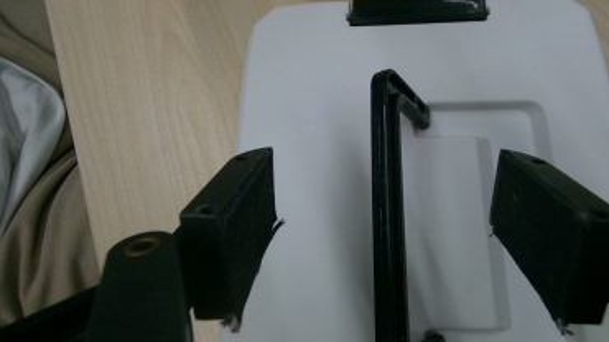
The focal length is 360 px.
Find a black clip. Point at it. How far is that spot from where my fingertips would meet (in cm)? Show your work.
Where the fingertips would meet: at (376, 165), depth: about 11.2 cm
Black clip: at (418, 7), depth: about 18.1 cm
Ahead = object depth - fingertip depth = 18.1 - 11.2 = 6.9 cm
Right of the fingertips: about 2.7 cm
Down from the fingertips: about -7.6 cm
Straight-line distance = sqrt(ahead^2 + right^2 + down^2) = sqrt(6.9^2 + 2.7^2 + (-7.6)^2) = 10.6 cm
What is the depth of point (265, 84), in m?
0.177
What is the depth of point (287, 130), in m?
0.169
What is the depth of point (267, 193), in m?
0.093
